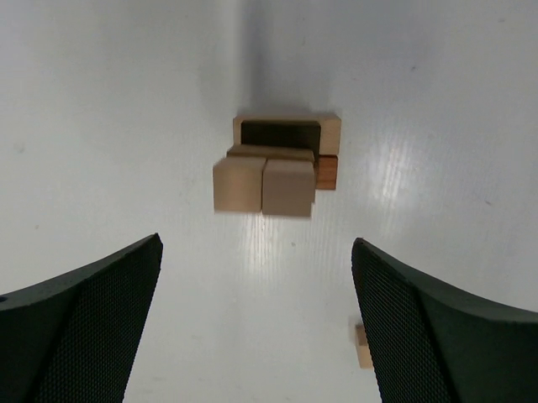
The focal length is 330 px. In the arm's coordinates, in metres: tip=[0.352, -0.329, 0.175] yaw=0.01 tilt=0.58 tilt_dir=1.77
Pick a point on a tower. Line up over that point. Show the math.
Tower: pixel (277, 168)
Spot straight below the gripper: (269, 206)
Gap right in the picture ≈ 0.004 m
Gap up in the picture ≈ 0.022 m
Picture right, in the arm's axes = (cos(yaw), sin(yaw)) = (cos(0.01), sin(0.01)) = (1.000, 0.010)
Picture up, in the arm's axes = (-sin(yaw), cos(yaw)) = (-0.010, 1.000)
Move = gap right · picture right + gap up · picture up = 0.004 · (1.000, 0.010) + 0.022 · (-0.010, 1.000) = (0.004, 0.022) m
New position = tip + move = (0.352, -0.329) + (0.004, 0.022) = (0.356, -0.307) m
Distance to move = √(0.004² + 0.022²) = 0.022 m
Lined up before the move (within 0.02 m)? 0.022 ≥ 0.02, so no
